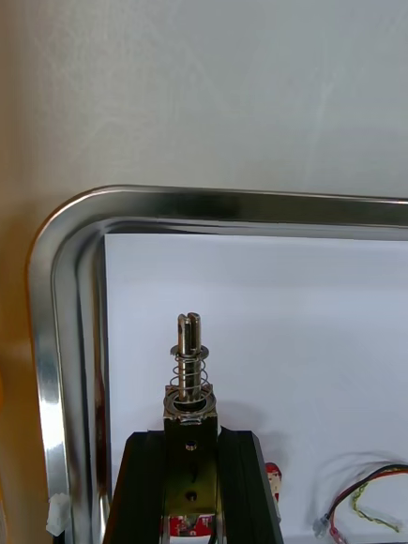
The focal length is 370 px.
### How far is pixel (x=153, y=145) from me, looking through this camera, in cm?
Looking through the camera, pixel (x=153, y=145) is about 16 cm away.

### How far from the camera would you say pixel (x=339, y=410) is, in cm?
In camera coordinates, pixel (x=339, y=410) has a depth of 21 cm.

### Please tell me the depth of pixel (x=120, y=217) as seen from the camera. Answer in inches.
From where the picture was taken, pixel (x=120, y=217) is about 5 in away.

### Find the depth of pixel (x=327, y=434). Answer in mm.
The range from the camera to pixel (x=327, y=434) is 216 mm.

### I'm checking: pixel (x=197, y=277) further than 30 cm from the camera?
no

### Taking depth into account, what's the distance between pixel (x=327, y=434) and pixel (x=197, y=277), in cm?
Measured point to point, pixel (x=327, y=434) and pixel (x=197, y=277) are 13 cm apart.

